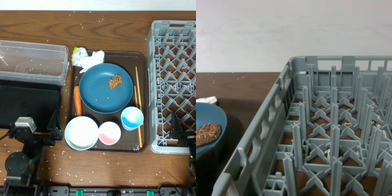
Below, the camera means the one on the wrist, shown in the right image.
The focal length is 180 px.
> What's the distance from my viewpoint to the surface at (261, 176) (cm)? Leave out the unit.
24.1
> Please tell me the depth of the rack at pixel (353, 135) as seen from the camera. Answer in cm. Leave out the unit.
31.4
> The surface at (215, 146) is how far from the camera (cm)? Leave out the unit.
27.9
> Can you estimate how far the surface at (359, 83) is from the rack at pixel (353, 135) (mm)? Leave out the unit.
122
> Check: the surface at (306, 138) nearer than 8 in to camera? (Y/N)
N.
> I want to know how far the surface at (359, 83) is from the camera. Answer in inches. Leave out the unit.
14.7
